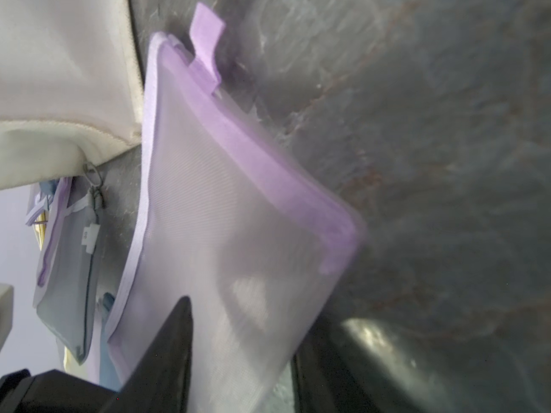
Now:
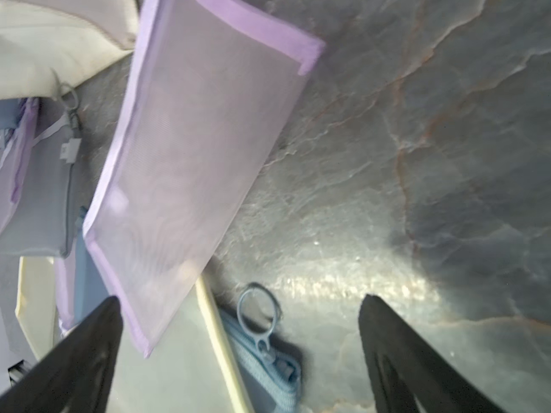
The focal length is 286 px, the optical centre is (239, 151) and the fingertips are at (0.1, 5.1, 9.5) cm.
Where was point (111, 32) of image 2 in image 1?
[116, 128]
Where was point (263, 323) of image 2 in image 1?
out of view
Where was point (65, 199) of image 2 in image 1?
[84, 292]
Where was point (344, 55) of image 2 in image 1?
[426, 226]
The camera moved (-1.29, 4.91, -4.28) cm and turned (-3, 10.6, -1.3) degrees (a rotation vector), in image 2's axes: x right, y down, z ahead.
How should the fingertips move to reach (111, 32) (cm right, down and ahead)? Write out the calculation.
Match in image 1: (116, 128)
Lens distortion: small, but non-square pixels can throw off triangulation
Estimated depth ≈ 18.2 cm
Right of the camera ≈ -8.1 cm
Down from the camera ≈ -7.1 cm
Offset = (right, down, depth) - fingertips = (-8.1, -7.1, 18.2) - (0.1, 5.1, 9.5) = (-8.2, -12.2, 8.7) cm
If I closed now, would that point be between the fingertips? no
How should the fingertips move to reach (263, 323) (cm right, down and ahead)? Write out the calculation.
Match in image 1: out of view, so can't triangulate
Estimated depth ≈ 16.1 cm
Right of the camera ≈ 1.3 cm
Down from the camera ≈ 9.0 cm
Offset = (right, down, depth) - fingertips = (1.3, 9.0, 16.1) - (0.1, 5.1, 9.5) = (1.2, 3.9, 6.6) cm
If I closed now, would that point be between the fingertips? no
